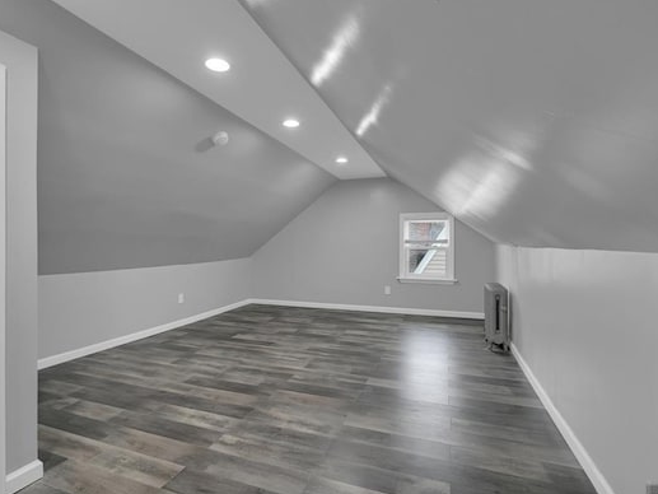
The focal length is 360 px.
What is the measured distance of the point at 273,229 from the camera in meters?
6.18

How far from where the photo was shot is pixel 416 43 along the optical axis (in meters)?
0.78

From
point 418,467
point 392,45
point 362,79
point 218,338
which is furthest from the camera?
point 218,338

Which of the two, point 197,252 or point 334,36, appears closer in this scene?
point 334,36

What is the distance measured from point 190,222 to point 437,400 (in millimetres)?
3229

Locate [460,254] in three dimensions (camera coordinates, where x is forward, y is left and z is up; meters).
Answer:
(5.54, -2.00, -0.11)

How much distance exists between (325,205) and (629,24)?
231 inches

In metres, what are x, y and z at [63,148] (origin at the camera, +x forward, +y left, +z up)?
(2.30, 1.74, 0.64)

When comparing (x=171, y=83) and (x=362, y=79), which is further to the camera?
(x=171, y=83)

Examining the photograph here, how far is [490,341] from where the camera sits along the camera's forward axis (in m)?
3.96

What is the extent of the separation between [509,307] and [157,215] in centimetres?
389

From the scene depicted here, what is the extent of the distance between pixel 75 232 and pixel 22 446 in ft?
6.42

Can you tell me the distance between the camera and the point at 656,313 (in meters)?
1.25

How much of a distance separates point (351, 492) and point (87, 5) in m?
2.55

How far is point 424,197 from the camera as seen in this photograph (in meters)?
5.70

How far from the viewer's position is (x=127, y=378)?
117 inches

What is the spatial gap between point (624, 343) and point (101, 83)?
293 cm

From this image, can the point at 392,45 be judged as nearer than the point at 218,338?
Yes

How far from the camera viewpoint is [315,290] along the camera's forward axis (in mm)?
6239

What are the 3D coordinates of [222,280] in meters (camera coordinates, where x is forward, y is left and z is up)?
(5.75, 1.73, -0.55)

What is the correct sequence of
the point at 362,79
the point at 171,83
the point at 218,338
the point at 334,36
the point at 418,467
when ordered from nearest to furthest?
the point at 334,36
the point at 362,79
the point at 418,467
the point at 171,83
the point at 218,338

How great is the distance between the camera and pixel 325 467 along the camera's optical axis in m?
1.86

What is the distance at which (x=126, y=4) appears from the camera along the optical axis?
5.30 feet
